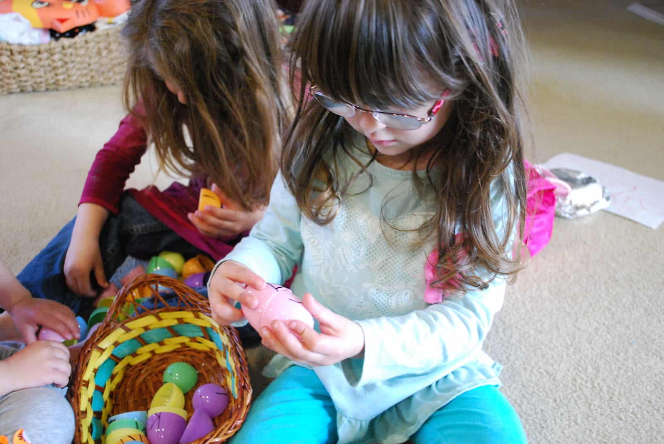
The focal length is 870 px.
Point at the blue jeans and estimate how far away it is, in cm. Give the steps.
Location: (112, 249)
Opposite edges: (25, 285), (165, 226)
Apparent size = sqrt((165 - 25)^2 + (285 - 226)^2) = 152 px
Real size ≈ 19.5 cm
Depth = focal length * real size / apparent size = 870 * 19.5 / 152 = 111.6 cm
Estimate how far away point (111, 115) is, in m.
1.611
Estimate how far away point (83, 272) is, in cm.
104.8
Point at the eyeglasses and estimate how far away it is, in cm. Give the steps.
Location: (378, 114)
Opposite edges: (308, 93), (432, 118)
Apparent size = sqrt((432 - 308)^2 + (118 - 93)^2) = 126 px
Real size ≈ 10.4 cm
Depth = focal length * real size / apparent size = 870 * 10.4 / 126 = 71.8 cm
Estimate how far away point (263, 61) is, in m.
0.988
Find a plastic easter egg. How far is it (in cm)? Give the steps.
Location: (275, 306)
Opposite edges: (242, 304), (311, 314)
Apparent size = sqrt((311 - 242)^2 + (314 - 304)^2) = 70 px
Real size ≈ 6.0 cm
Depth = focal length * real size / apparent size = 870 * 6.0 / 70 = 74.6 cm
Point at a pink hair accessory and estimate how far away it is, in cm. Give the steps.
Location: (431, 275)
Opposite edges: (428, 303), (457, 233)
Apparent size = sqrt((457 - 428)^2 + (303 - 233)^2) = 76 px
Real size ≈ 7.1 cm
Depth = focal length * real size / apparent size = 870 * 7.1 / 76 = 81.3 cm
